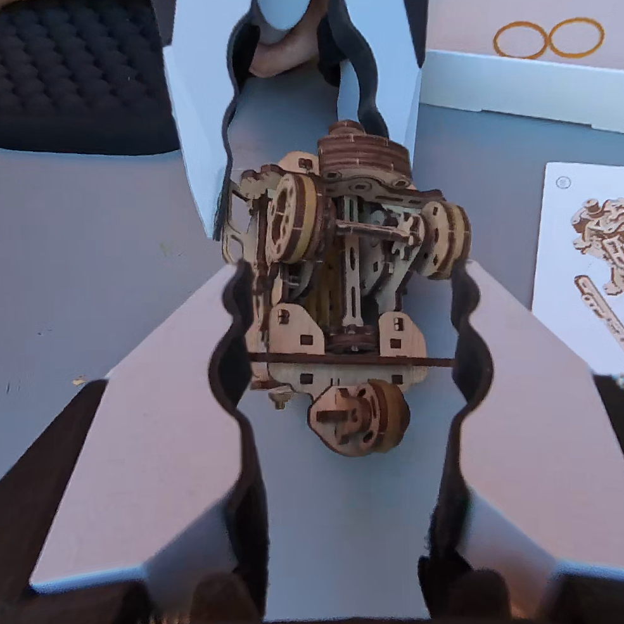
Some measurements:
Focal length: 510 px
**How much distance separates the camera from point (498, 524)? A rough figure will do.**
7 centimeters

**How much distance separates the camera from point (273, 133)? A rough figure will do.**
28 centimeters

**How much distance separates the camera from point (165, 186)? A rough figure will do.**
28 centimeters

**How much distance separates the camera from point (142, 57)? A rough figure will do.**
30 centimeters

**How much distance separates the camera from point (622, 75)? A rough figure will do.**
20 centimeters

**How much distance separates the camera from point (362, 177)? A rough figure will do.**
16 centimeters

